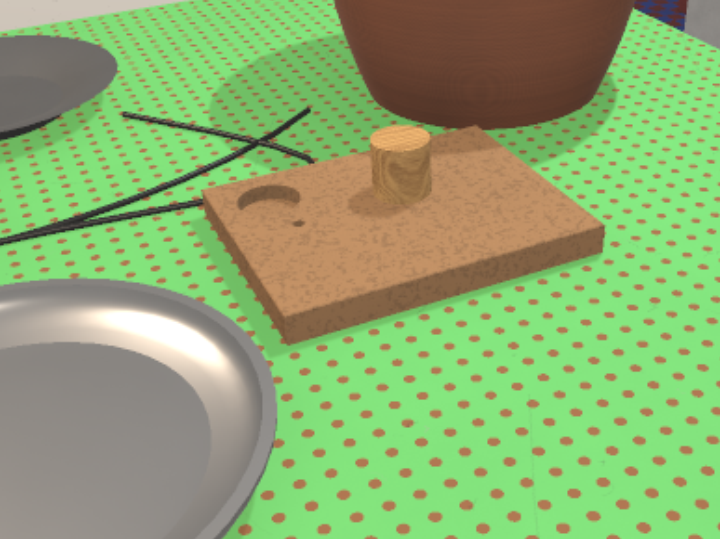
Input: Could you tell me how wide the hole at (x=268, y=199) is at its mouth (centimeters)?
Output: 2.6 centimeters.
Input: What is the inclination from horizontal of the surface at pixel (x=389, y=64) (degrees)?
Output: 74°.
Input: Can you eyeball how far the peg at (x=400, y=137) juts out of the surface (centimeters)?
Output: 2.4 centimeters.
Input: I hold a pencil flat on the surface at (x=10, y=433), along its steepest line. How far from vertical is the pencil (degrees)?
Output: 90°.
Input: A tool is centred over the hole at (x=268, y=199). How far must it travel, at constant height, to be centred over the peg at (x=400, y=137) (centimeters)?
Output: 5.5 centimeters.
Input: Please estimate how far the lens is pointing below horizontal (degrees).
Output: 32°.
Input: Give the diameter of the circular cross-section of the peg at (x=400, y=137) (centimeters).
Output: 2.4 centimeters.
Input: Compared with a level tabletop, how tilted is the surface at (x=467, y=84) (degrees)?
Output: 73°.
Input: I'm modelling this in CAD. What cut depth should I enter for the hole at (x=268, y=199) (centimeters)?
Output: 0.7 centimeters.
